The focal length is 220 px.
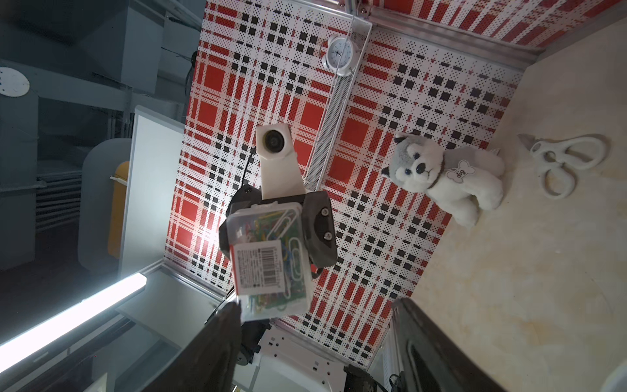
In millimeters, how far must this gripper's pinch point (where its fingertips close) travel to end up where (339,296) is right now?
763

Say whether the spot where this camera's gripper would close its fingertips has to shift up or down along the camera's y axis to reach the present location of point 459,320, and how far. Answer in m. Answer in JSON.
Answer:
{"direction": "down", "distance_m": 0.177}

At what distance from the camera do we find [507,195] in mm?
419

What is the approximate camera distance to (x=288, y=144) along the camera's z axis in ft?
0.75

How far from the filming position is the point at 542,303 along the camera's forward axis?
11.07 inches

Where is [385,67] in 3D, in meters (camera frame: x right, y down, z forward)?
(0.201, -0.339, 0.635)

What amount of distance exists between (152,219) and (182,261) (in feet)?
0.79

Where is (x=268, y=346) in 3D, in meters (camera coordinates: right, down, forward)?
(-0.100, 0.306, 0.469)

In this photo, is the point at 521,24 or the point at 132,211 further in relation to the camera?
the point at 132,211

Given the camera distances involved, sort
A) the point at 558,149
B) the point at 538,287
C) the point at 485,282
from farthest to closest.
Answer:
the point at 485,282, the point at 558,149, the point at 538,287

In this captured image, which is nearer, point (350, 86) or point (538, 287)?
point (538, 287)

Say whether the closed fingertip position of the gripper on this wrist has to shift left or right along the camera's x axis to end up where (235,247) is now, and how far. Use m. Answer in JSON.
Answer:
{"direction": "left", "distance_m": 0.051}

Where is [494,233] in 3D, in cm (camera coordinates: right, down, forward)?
(33.9, 7.2, 41.6)

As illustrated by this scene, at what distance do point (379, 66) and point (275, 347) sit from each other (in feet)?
2.38

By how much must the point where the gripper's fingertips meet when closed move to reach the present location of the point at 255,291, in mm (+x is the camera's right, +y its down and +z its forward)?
(-38, 7, 43)

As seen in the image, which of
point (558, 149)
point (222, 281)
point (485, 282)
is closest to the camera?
point (558, 149)

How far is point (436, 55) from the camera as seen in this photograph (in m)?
0.60

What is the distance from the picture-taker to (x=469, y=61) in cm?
58.5

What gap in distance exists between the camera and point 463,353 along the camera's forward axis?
6.5 centimetres

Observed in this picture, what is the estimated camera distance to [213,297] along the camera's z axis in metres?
0.93

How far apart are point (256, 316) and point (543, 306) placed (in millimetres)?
359

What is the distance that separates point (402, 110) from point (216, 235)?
809mm

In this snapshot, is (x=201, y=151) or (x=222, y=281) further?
(x=222, y=281)

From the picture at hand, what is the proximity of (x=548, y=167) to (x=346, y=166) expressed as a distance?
0.45 m

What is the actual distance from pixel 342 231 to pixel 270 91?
0.50m

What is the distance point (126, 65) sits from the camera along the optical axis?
202.9 cm

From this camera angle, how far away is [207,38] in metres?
0.76
